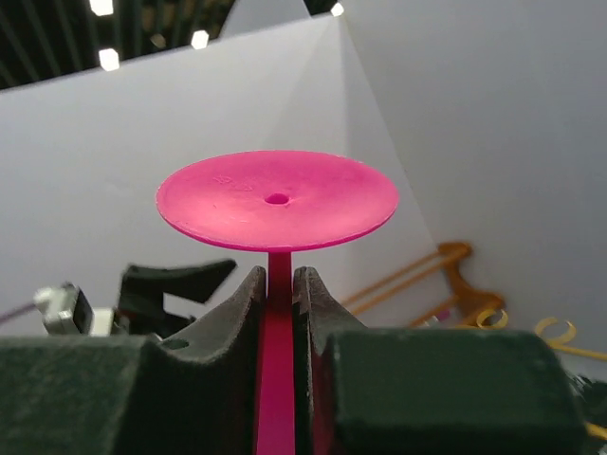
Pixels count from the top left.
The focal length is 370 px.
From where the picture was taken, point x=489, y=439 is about 1.1 in away.
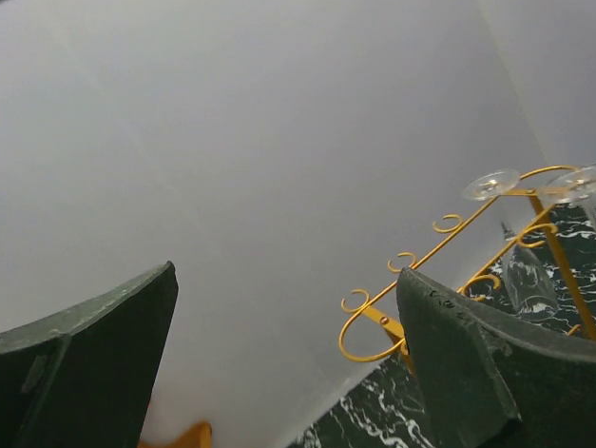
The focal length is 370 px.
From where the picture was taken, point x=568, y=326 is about 25.0 in away.
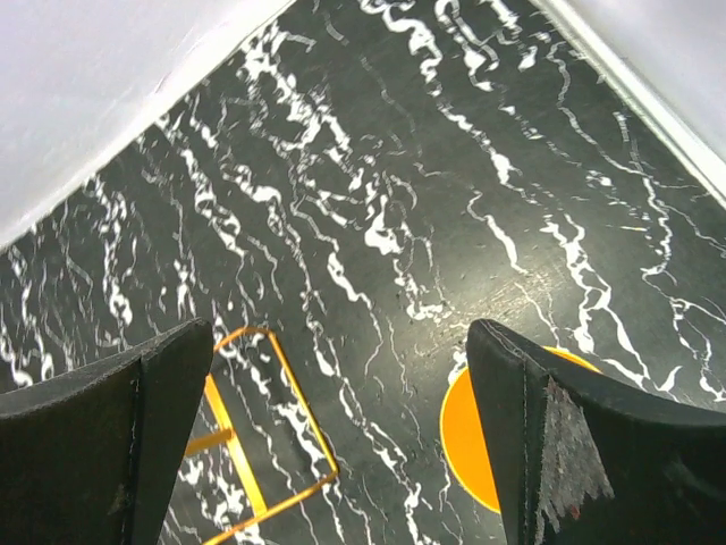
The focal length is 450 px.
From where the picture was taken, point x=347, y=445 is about 15.8 in away.
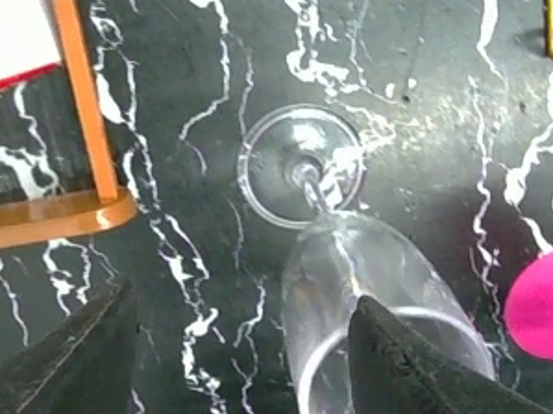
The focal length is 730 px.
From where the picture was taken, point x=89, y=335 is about 4.5 in away.
